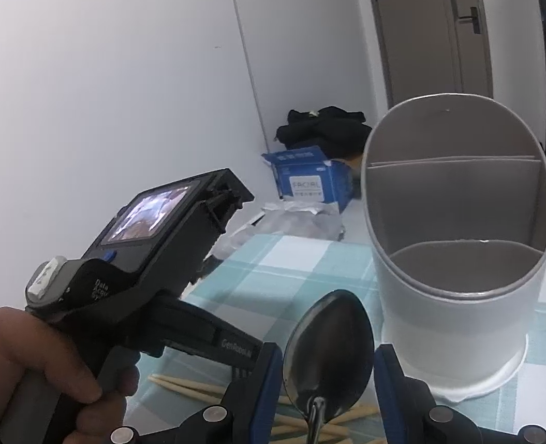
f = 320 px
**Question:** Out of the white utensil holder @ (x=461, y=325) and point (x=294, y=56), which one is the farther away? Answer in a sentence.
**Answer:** Given the white utensil holder @ (x=461, y=325) and point (x=294, y=56), the farther one from the lens is point (x=294, y=56).

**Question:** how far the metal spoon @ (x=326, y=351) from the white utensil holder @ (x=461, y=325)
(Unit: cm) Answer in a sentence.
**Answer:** Measured point to point, the metal spoon @ (x=326, y=351) and the white utensil holder @ (x=461, y=325) are 7.9 cm apart.

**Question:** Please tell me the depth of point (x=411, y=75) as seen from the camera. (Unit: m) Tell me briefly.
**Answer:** The range from the camera to point (x=411, y=75) is 2.139 m.

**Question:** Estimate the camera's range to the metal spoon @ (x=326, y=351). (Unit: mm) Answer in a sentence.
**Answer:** Seen from the camera, the metal spoon @ (x=326, y=351) lies at a depth of 103 mm.

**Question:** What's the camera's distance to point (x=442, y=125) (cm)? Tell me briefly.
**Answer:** The depth of point (x=442, y=125) is 17.9 cm.

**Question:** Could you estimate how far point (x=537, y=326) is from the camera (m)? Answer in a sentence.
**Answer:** From the viewpoint of this photo, point (x=537, y=326) is 0.186 m away.

